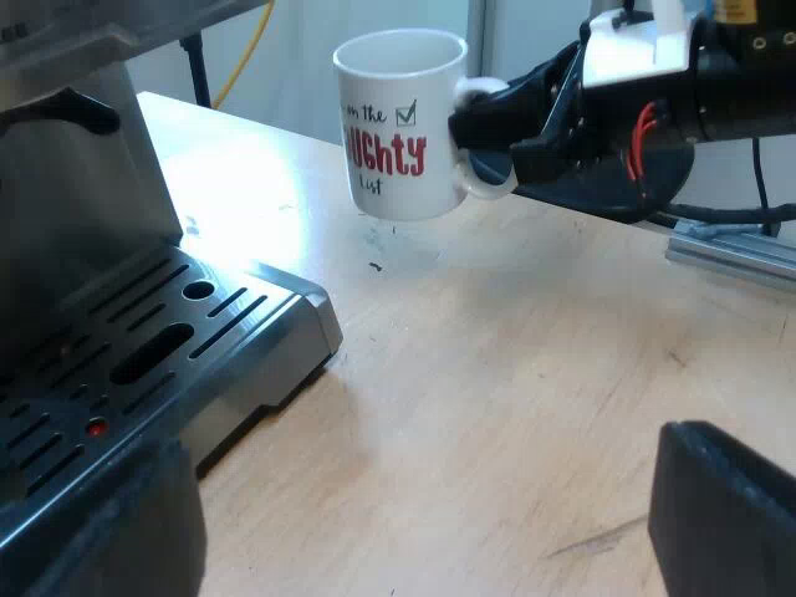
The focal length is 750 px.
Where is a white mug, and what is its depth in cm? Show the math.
Location: (398, 124)
Edges: (414, 28), (438, 215)
Apparent size = √((438 − 414)² + (215 − 28)²) = 189 px
True size ≈ 11.8 cm
Distance from the camera = focal length × true size ÷ apparent size = 750 × 11.8 ÷ 189 = 46.8 cm
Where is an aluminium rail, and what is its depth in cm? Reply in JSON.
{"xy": [735, 250], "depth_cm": 56.8}
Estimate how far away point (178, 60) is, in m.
1.46
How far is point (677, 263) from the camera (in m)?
0.59
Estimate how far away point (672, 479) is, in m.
0.11
